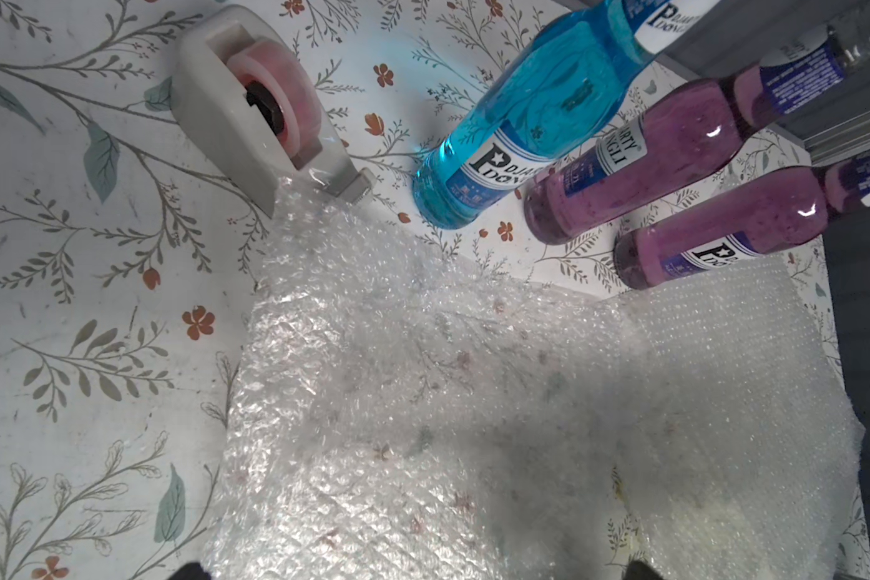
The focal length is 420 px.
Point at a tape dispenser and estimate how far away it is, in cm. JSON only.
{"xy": [247, 109], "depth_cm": 21.1}
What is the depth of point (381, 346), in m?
0.279
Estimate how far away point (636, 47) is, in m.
0.173
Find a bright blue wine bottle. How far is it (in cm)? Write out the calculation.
Position in the image: (555, 97)
Endpoints: (529, 45), (609, 120)
Size in pixels = √((609 - 529)² + (120 - 45)²) = 110 px
Actual size ≈ 5.1 cm
Depth = focal length × actual size / size in pixels = 420 × 5.1 / 110 = 19.5 cm
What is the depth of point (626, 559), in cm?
35.4
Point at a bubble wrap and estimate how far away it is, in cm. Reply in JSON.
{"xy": [447, 401], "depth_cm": 29.6}
